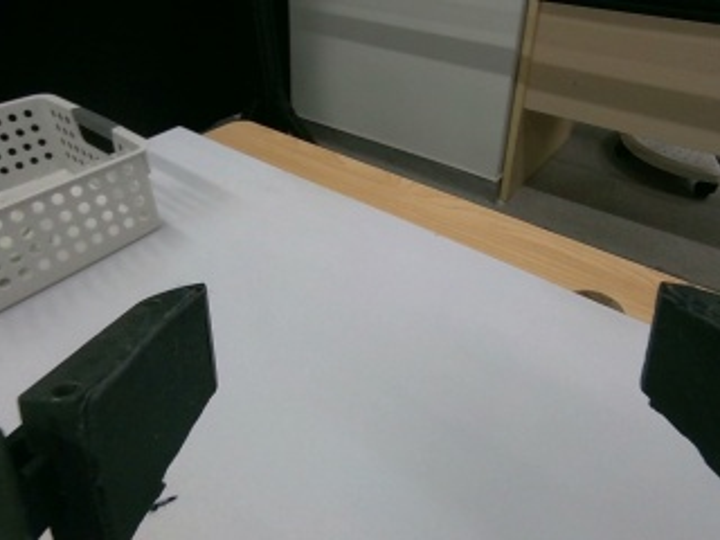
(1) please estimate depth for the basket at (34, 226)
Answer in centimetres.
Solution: 38.3
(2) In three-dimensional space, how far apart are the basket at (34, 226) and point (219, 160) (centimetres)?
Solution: 23.1
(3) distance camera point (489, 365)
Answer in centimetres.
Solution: 32.9
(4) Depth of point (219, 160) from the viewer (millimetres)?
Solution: 577
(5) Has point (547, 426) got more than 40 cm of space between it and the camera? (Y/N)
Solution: N
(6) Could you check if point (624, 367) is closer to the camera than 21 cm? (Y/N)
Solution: N
